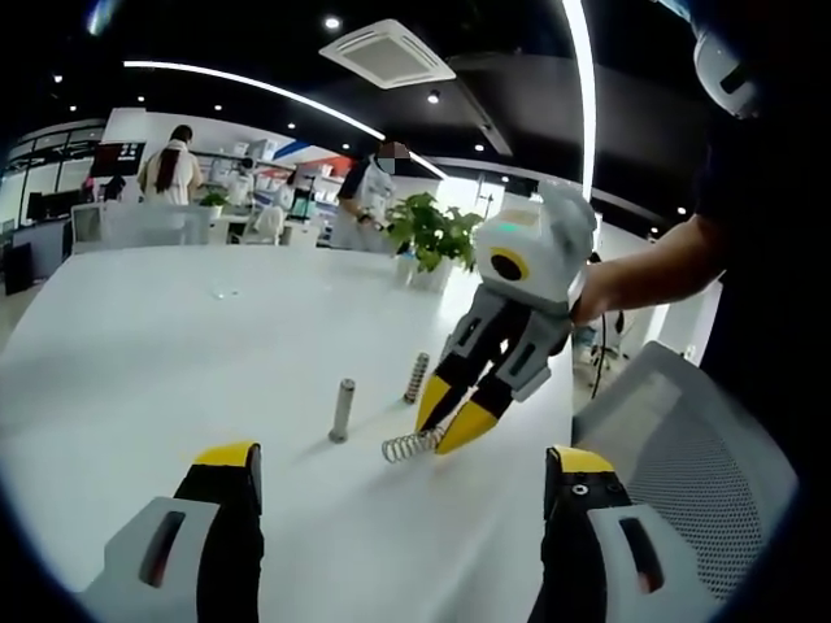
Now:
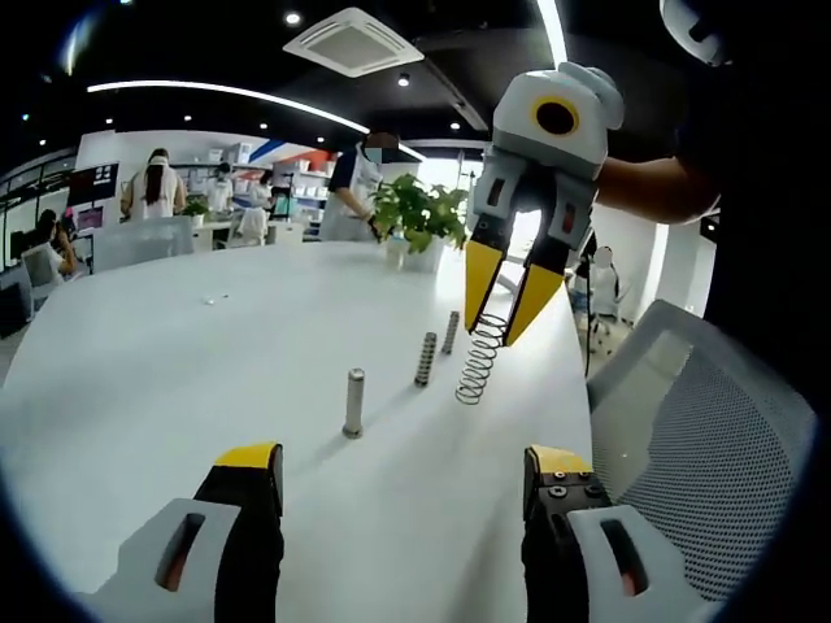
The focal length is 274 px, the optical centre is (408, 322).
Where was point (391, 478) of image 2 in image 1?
[367, 484]
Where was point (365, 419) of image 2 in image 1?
[351, 427]
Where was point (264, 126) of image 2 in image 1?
[292, 126]
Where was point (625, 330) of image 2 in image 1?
[623, 366]
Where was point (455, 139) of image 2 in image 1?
[477, 161]
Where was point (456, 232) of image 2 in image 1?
[466, 256]
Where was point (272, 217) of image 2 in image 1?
[289, 217]
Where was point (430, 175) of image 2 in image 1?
[448, 195]
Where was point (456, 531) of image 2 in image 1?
[420, 541]
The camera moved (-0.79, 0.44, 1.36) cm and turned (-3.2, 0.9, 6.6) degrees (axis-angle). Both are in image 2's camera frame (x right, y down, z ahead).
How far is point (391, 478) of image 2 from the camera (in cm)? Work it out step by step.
Same point in image 1: (367, 484)
Lens distortion: too large to triangulate
Estimated depth ≈ 16.7 cm
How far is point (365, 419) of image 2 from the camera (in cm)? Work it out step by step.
Same point in image 1: (351, 427)
Lens distortion: small
Without the rotation = (351, 427) rotated by (3.2, -0.9, -6.6) degrees = (359, 416)
Parallax in x = 359 - 365 = -6 px, too small to triangulate
Estimated depth ≈ 22.1 cm
